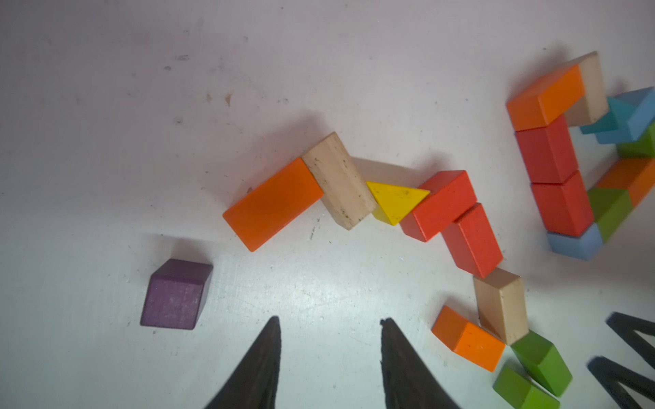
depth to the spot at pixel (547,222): 25.5 cm.
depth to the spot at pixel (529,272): 26.1 cm.
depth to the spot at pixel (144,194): 15.0 cm.
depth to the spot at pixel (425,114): 20.4 cm.
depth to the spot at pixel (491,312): 22.9 cm.
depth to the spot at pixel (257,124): 16.6 cm.
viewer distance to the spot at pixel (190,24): 14.9 cm.
